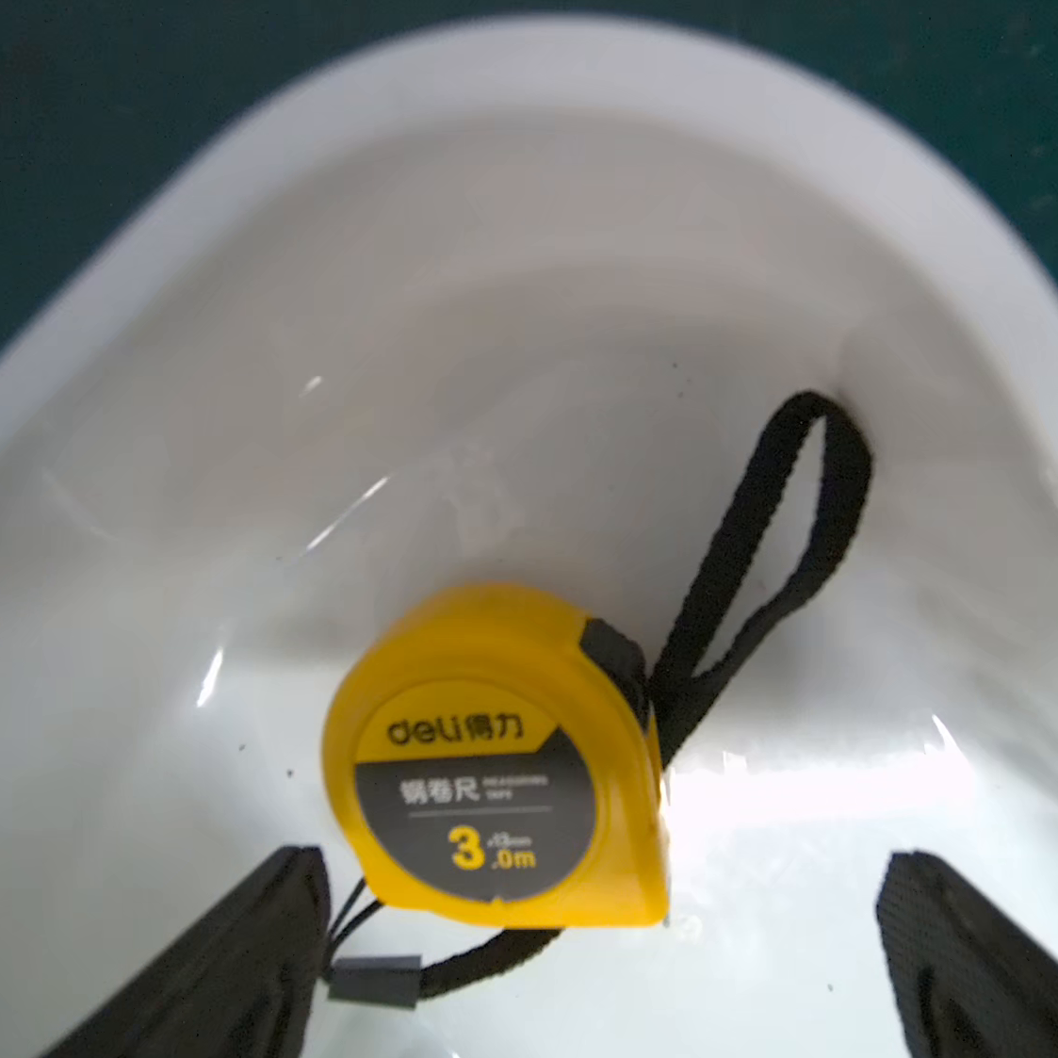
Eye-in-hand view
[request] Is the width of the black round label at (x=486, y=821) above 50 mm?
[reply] no
